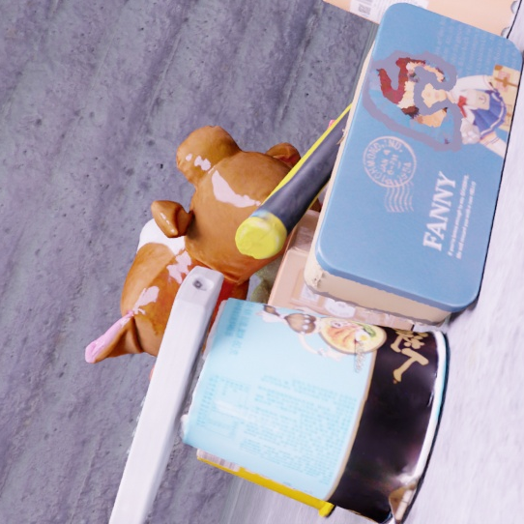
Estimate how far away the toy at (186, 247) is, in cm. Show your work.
Endpoints: (220, 125), (116, 357)
Actual size ≈ 19.4 cm
Size in pixels = √((220 - 116)² + (357 - 125)²) = 254 px
Focal length ≈ 890 px
Distance from the camera = focal length × actual size / size in pixels = 890 × 19.4 / 254 = 68.0 cm
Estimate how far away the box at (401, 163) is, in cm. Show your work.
Endpoints: (467, 23), (385, 313)
Actual size ≈ 16.4 cm
Size in pixels = √((467 - 385)² + (313 - 23)²) = 301 px
Distance from the camera = focal length × actual size / size in pixels = 890 × 16.4 / 301 = 48.5 cm
